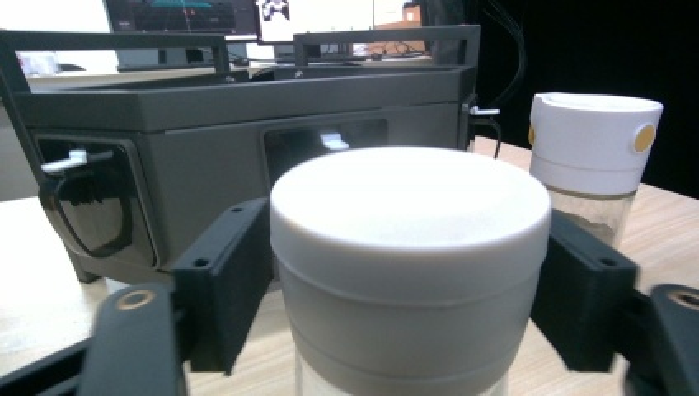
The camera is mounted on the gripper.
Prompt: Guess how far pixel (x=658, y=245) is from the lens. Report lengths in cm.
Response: 32.2cm or so.

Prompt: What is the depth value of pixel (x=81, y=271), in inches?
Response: Roughly 11.3in.

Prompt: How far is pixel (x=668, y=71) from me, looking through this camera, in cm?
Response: Close to 100.1cm.

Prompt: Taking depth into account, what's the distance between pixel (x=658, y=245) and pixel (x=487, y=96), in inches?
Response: Approximately 50.2in.

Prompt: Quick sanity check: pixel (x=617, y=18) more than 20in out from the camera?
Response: Yes.

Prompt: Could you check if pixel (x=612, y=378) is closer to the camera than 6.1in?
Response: No.

